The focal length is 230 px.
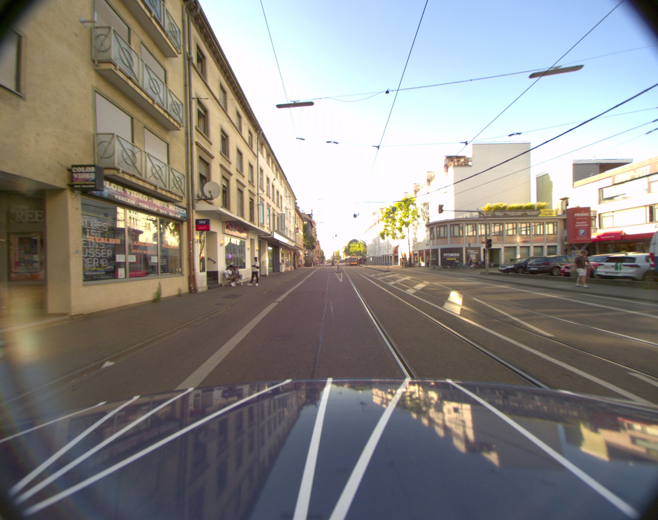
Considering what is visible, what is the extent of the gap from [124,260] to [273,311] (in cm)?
483

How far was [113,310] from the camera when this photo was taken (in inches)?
263

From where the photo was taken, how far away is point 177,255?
32.4 ft

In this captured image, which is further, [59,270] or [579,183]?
[579,183]

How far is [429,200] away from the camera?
43.6 m

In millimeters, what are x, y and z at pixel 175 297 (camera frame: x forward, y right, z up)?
(9372, -6285, -1400)

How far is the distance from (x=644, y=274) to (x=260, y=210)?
23.7 metres

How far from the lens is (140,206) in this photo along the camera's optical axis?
756cm

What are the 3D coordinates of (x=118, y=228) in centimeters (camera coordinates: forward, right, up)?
(741, -678, 110)

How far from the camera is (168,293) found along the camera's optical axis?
895 cm

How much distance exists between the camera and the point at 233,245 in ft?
59.0

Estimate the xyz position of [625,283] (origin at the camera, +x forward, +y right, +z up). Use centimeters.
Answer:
(885, 1129, -81)

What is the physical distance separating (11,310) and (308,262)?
213ft

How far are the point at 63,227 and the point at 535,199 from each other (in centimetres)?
4226

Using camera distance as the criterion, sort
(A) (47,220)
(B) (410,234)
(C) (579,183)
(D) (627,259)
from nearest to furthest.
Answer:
(A) (47,220)
(D) (627,259)
(C) (579,183)
(B) (410,234)

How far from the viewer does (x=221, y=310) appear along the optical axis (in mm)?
8188

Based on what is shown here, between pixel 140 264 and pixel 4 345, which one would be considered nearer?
pixel 4 345

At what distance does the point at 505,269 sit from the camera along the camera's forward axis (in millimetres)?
16340

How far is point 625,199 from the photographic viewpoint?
83.6 ft

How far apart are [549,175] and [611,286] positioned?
35115 millimetres

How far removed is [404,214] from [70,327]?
4727cm

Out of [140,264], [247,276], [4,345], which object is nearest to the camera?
[4,345]

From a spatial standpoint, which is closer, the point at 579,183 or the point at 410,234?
the point at 579,183
